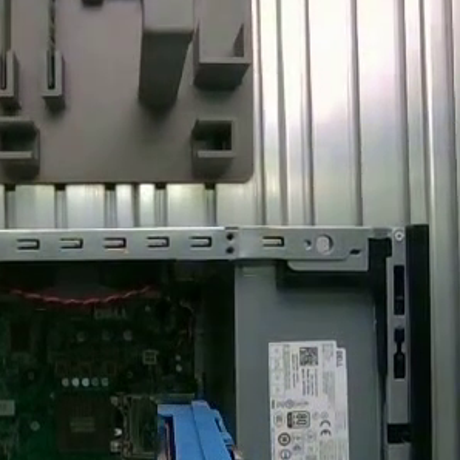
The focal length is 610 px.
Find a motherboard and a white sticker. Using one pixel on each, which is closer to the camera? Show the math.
Motherboard: pixel (19, 395), depth ≈ 46.6 cm
White sticker: pixel (309, 419), depth ≈ 33.2 cm
Compare the depths: 33.2 < 46.6
Closer: white sticker
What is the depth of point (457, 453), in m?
0.498
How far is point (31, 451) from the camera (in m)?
0.466
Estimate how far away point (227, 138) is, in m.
0.458
